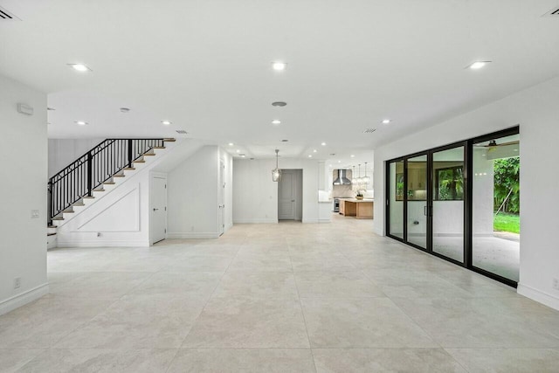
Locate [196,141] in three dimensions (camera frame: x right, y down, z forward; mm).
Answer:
(-2285, -1220, 7719)

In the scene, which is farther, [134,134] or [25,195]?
[134,134]

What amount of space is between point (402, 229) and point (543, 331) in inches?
194

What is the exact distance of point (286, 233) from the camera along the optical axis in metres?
9.47

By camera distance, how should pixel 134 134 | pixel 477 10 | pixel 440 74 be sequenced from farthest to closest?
pixel 134 134, pixel 440 74, pixel 477 10

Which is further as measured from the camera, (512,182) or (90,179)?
(90,179)

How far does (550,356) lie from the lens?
2449 millimetres

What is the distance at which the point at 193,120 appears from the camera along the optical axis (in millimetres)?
5625

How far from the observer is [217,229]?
862cm

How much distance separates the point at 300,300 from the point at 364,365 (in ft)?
4.65

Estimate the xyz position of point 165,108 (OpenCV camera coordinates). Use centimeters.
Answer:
(-192, -131, 475)

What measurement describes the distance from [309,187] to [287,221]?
6.35ft

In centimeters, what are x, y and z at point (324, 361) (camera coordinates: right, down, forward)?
(38, 146, 236)

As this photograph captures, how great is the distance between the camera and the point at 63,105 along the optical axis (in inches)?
184

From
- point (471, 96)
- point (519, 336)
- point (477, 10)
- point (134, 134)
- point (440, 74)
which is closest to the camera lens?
point (477, 10)

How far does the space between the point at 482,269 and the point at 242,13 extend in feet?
17.6

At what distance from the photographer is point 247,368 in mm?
2270

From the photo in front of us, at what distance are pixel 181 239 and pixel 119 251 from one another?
1807 mm

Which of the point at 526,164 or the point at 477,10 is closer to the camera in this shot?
the point at 477,10

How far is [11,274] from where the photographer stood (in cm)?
344

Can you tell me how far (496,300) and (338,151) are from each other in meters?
7.09

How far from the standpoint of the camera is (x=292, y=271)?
16.5 feet

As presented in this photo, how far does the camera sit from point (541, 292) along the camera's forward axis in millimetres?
3604
